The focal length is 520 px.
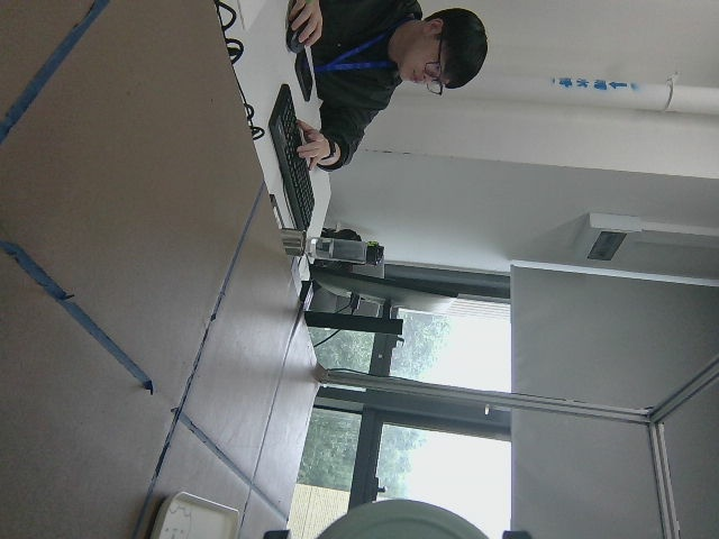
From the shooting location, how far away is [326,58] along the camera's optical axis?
152.7 centimetres

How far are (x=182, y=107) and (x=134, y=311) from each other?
228 mm

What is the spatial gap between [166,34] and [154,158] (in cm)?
12.5

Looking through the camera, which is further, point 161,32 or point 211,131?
point 211,131

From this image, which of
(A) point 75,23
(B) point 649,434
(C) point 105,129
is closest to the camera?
(A) point 75,23

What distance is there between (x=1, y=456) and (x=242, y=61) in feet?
2.646

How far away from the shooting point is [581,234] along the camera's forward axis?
9.278 ft

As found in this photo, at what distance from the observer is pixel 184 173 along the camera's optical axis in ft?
1.945

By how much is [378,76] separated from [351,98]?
0.339 ft

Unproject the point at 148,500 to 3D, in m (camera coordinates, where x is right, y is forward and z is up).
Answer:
(-0.237, 0.586, -0.256)

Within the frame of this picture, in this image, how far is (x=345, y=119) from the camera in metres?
1.635

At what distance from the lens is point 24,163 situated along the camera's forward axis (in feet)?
1.184

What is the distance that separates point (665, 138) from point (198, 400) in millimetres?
2591

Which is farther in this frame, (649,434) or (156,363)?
(649,434)

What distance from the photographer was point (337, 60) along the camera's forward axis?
1.527 meters

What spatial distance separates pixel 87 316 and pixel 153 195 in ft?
0.474

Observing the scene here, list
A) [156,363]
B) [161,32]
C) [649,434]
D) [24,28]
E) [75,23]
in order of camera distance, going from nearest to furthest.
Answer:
[24,28] → [75,23] → [161,32] → [156,363] → [649,434]

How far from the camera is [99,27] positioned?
0.423 meters

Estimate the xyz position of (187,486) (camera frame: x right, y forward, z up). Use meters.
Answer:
(-0.227, 0.684, -0.281)

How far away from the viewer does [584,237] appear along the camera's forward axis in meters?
2.806

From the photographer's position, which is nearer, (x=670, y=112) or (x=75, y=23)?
(x=75, y=23)

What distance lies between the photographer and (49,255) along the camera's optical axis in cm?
39.6

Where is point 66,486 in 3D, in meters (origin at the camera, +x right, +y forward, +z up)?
(-0.249, 0.441, -0.182)
